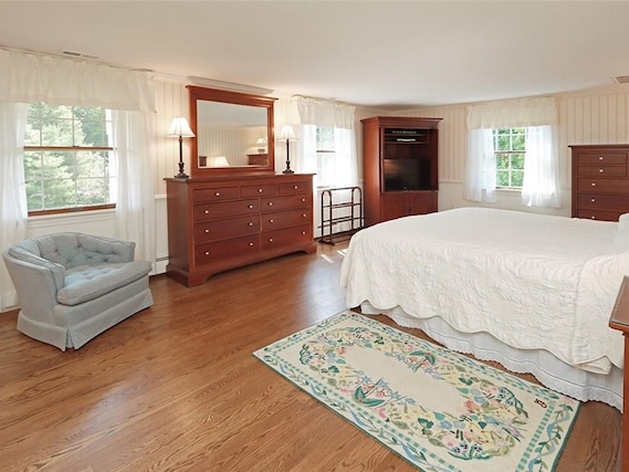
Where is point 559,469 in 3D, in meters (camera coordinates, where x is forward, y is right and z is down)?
(1.60, 0.99, 0.94)

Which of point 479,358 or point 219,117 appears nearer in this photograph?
point 479,358

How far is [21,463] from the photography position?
173cm

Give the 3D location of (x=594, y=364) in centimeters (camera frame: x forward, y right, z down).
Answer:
(197, 138, 63)

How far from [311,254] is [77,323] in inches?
123

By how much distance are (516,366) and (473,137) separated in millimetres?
4905

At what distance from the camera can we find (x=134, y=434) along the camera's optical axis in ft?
6.22

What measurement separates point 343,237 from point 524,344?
14.7 ft

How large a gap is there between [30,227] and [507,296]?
3981 millimetres

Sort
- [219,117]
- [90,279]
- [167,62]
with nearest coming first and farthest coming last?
[90,279] → [167,62] → [219,117]

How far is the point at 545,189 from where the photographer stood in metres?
5.78

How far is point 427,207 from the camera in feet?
22.7

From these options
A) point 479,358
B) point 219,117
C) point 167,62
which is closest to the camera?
point 479,358

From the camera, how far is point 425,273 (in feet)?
9.11

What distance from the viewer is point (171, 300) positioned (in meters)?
3.78

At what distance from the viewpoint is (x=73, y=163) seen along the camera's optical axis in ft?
13.0

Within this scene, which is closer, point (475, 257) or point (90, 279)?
point (475, 257)

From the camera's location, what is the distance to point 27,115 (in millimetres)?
3568

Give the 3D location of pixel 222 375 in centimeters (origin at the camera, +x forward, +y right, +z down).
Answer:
(241, -55, 83)

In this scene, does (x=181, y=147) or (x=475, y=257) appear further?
(x=181, y=147)

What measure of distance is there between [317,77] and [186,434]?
3.85 meters

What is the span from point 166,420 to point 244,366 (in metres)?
0.59

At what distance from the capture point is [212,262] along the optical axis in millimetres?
4412
